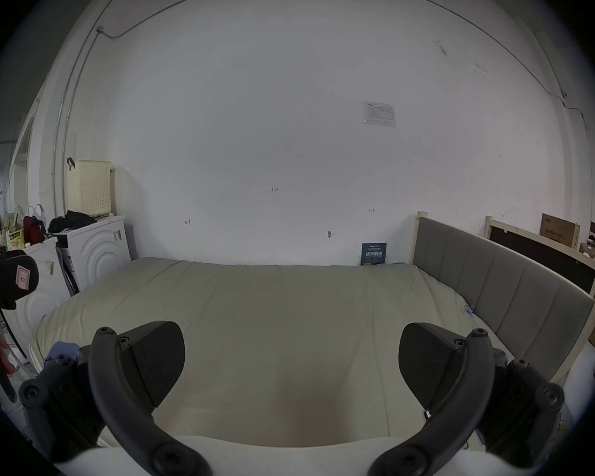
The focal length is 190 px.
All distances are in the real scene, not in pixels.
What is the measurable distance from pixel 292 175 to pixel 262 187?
0.198 m

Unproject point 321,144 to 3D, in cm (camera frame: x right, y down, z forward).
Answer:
(14.8, -56.1, 106.3)

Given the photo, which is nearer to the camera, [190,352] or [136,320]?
[190,352]

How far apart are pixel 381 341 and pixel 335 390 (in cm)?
23.5

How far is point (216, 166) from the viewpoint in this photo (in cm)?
111.2

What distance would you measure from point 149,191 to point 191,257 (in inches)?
24.54

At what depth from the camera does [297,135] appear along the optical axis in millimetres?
1053

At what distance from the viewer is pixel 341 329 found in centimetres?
61.1

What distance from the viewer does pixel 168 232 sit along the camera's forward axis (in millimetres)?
1237

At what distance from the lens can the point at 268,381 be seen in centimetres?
41.3

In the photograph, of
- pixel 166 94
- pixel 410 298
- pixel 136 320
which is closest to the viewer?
pixel 136 320

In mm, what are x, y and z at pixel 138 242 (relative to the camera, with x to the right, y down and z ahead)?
(-1361, 46, 1276)

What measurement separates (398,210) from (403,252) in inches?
11.80

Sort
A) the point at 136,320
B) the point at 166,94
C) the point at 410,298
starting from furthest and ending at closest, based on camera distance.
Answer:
the point at 166,94 → the point at 410,298 → the point at 136,320

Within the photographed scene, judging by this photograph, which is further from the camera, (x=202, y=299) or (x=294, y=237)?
(x=294, y=237)

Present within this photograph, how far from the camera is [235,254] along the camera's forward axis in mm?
1254

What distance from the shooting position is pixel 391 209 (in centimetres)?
114.6

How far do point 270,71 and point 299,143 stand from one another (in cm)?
56.2

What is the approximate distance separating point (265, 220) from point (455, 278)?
1.105 metres

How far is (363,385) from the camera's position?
0.388m

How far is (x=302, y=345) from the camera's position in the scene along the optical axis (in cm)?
54.7

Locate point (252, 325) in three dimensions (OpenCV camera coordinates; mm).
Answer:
(-158, 313, 633)

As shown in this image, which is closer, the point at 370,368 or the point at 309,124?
the point at 370,368
